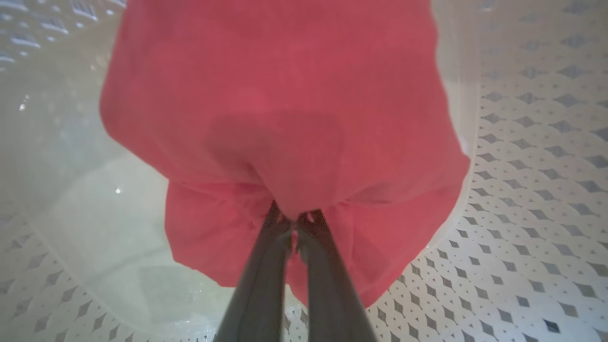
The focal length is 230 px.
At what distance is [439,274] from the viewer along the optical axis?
0.518 feet

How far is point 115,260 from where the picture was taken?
0.138m

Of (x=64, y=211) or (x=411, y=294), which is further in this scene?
(x=411, y=294)

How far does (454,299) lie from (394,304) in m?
0.039

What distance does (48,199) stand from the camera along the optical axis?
117 millimetres

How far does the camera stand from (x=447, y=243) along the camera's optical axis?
0.530ft

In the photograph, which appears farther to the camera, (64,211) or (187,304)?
(187,304)

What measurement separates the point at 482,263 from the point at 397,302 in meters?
0.062

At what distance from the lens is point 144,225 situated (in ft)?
0.446

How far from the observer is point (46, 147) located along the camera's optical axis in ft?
0.350

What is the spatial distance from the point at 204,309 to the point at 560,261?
0.708 ft

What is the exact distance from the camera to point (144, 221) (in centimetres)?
13.5

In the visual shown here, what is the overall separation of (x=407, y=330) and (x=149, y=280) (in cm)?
17.3

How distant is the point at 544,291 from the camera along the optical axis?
0.111 metres

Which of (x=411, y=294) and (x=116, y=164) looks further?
(x=411, y=294)

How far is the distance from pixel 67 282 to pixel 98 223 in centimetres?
4.0

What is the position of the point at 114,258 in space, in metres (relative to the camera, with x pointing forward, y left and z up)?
(0.137, 0.114, -0.057)

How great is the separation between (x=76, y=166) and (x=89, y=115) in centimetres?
2.8

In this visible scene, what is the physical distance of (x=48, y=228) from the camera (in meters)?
0.121

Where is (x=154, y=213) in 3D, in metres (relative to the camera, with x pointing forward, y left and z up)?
(0.136, 0.087, -0.029)

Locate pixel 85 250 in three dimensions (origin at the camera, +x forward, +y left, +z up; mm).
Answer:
(131, 127, -50)
